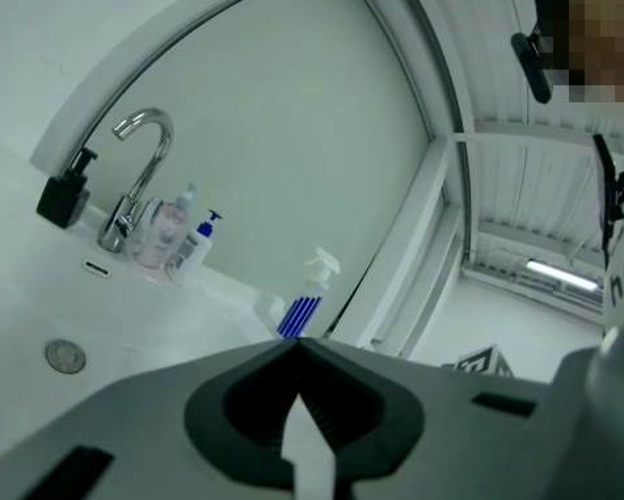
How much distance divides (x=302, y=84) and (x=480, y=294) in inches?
171.04

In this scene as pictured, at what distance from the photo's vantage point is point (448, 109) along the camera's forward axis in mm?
1309

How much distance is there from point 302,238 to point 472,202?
8.113ft

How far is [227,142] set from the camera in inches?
22.49

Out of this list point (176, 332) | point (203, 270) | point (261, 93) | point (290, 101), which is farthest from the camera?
point (290, 101)

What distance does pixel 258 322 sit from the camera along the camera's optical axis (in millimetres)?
505

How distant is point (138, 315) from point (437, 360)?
13.850ft

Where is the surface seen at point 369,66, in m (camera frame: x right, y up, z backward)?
(0.344, 1.041, -0.853)

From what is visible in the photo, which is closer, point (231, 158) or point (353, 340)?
point (231, 158)

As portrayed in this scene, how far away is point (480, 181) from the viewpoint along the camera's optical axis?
1.886 m

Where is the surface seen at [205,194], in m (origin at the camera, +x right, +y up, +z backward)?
(-0.350, 0.179, -0.582)

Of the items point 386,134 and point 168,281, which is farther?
point 386,134

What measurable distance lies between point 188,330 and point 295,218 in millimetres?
617

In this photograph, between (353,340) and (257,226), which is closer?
(257,226)

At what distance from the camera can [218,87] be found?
0.484m

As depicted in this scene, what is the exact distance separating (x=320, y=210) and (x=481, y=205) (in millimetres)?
2666

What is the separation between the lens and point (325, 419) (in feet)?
0.278

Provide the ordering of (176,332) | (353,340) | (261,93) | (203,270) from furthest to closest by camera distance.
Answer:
(353,340)
(261,93)
(203,270)
(176,332)

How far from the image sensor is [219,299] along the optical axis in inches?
18.75

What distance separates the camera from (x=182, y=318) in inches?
13.87

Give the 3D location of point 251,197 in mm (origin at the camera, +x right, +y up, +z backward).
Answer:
(-225, 194, -694)

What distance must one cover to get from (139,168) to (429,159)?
1.940 meters

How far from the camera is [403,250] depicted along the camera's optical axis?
1339 mm
